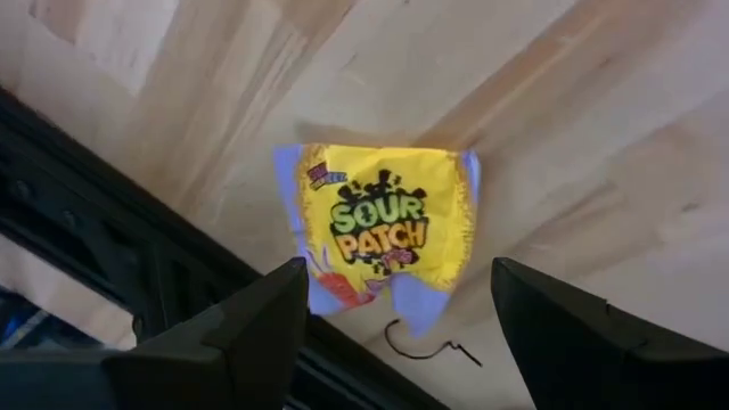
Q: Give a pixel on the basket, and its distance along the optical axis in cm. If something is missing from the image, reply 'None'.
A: None
